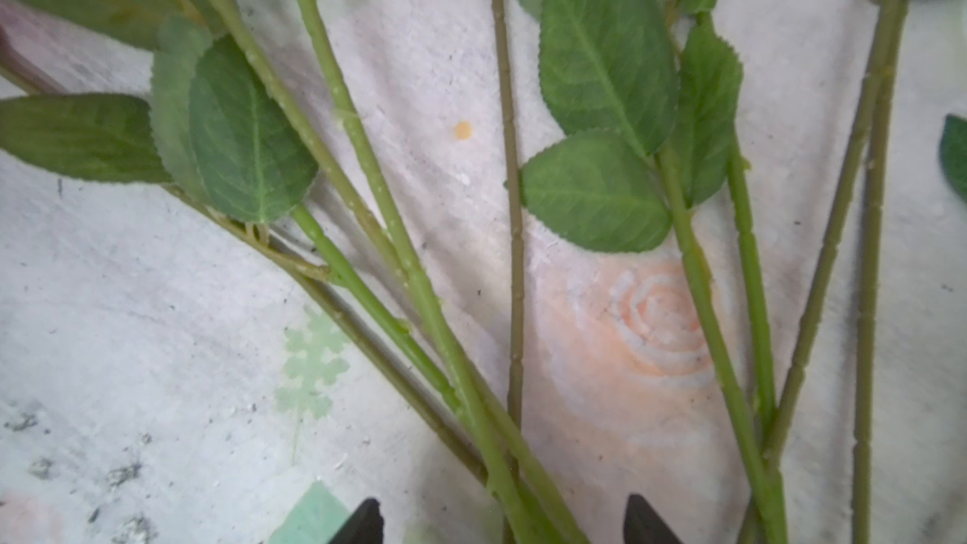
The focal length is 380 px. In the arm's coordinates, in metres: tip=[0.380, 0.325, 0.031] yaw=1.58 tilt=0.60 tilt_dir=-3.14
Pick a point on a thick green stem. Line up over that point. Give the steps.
Thick green stem: pixel (881, 120)
Spot straight below the gripper: (503, 505)
Error right in the image ~ 0.125 m
Error up in the image ~ 0.110 m
Image right, in the arm's axes = (cos(yaw), sin(yaw)) = (cos(1.58), sin(1.58)) = (-0.009, 1.000)
Image up, in the arm's axes = (-sin(yaw), cos(yaw)) = (-1.000, -0.009)
Move = error right * image right + error up * image up = 0.125 * (-0.009, 1.000) + 0.110 * (-1.000, -0.009) = (-0.111, 0.124) m
Goal = tip + move = (0.380, 0.325) + (-0.111, 0.124) = (0.269, 0.449) m
Length of the move = sqrt((-0.111)**2 + 0.124**2) = 0.166 m
Lined up before moving (within 0.02 m)? 0.166 >= 0.02, so no
